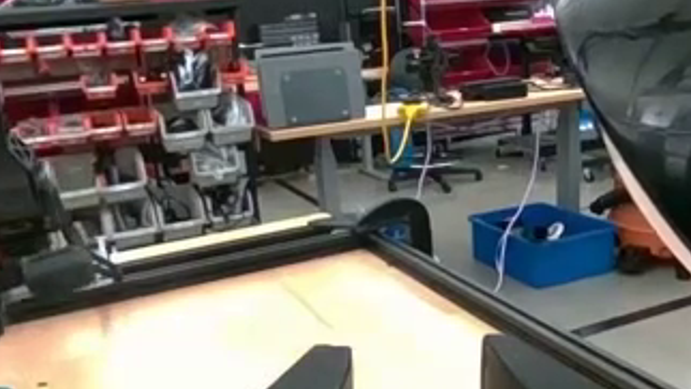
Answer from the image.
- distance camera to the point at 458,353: 0.53 m
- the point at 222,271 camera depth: 0.75 m
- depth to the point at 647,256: 2.99 m
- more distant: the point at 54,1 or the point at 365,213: The point at 54,1
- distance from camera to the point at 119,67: 2.16 m
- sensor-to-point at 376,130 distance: 2.35 m
